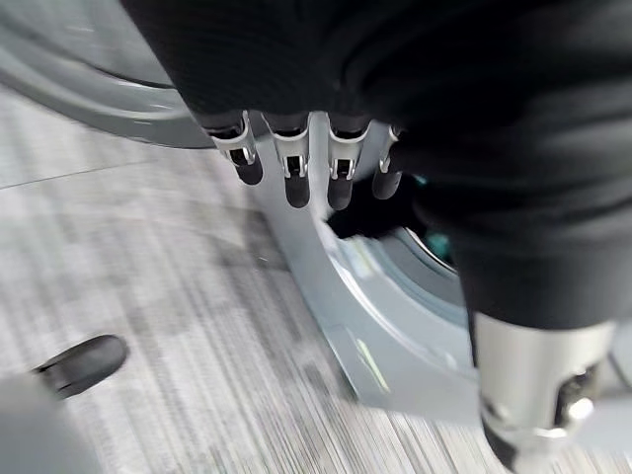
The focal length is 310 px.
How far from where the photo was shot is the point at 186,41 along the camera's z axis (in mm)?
71

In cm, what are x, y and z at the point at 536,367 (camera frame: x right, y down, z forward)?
(7.0, 3.7, 10.2)

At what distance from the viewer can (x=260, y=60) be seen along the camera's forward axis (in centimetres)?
7.2

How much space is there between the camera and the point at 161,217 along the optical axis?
614 mm

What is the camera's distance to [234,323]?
60.8 centimetres

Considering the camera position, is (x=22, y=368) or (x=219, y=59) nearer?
(x=219, y=59)

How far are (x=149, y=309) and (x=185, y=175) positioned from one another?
11.38 inches

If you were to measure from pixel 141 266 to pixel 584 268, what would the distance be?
63.6 centimetres

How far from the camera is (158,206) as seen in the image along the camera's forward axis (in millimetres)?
617

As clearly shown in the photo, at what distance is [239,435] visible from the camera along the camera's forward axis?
0.55 meters

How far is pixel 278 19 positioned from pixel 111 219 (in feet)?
2.10

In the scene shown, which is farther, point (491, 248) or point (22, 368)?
point (22, 368)

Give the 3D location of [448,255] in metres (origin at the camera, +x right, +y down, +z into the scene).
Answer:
(0.174, 0.000, 0.427)

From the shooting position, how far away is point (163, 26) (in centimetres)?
6.9

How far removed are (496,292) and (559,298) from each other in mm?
15

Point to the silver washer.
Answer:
(385,327)

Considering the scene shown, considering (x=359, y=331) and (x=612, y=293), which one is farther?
(x=359, y=331)

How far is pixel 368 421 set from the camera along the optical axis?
26.45 inches
